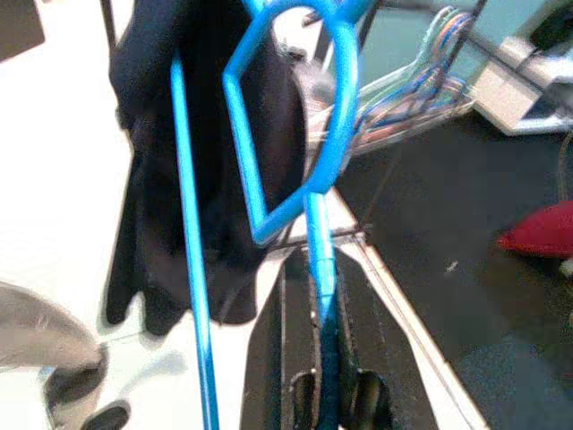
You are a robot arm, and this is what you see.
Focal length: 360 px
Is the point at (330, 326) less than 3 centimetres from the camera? Nope
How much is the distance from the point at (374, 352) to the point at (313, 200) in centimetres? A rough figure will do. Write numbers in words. Four centimetres
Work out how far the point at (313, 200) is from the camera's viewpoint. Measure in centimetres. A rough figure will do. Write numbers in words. Nine centimetres
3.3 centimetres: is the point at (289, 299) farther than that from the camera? Yep
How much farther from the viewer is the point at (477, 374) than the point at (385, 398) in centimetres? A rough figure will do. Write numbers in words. Ninety-six centimetres
